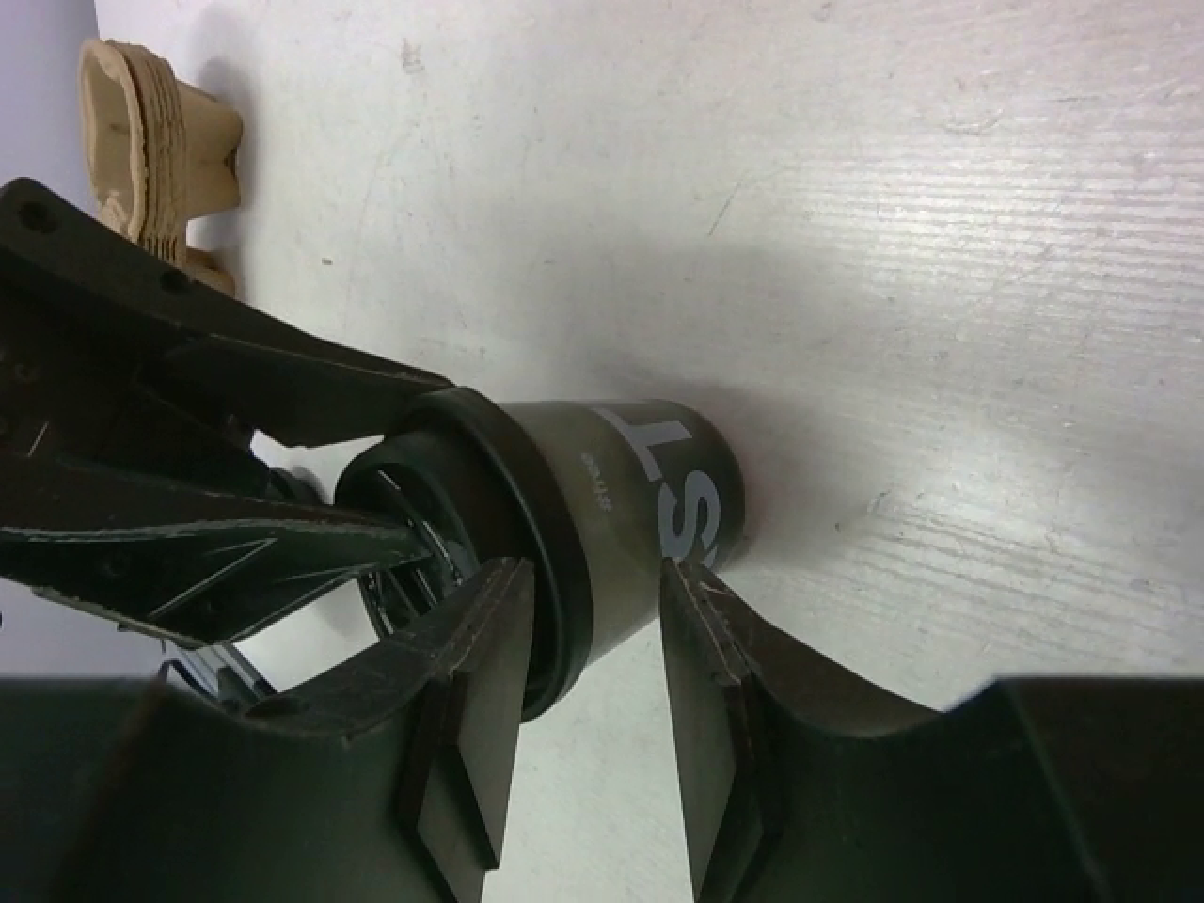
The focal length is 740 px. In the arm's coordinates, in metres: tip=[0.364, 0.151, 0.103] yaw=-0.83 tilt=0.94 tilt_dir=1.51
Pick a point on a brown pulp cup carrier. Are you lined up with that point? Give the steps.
Brown pulp cup carrier: pixel (160, 140)
Going straight down, the gripper lands at: (818, 453)
Gap right in the image ≈ -0.388 m
Gap up in the image ≈ 0.122 m
Image right, in the arm's axes = (cos(yaw), sin(yaw)) = (cos(-0.83), sin(-0.83)) = (0.675, -0.738)
Image up, in the arm's axes = (-sin(yaw), cos(yaw)) = (0.738, 0.675)
Move = gap right × image right + gap up × image up = -0.388 × (0.675, -0.738) + 0.122 × (0.738, 0.675) = (-0.172, 0.369) m
Target = tip + move = (0.364, 0.151) + (-0.172, 0.369) = (0.192, 0.520) m
Distance to move = √((-0.172)² + 0.369²) = 0.407 m
Lined up (within 0.02 m)? 0.407 ≥ 0.02, so no
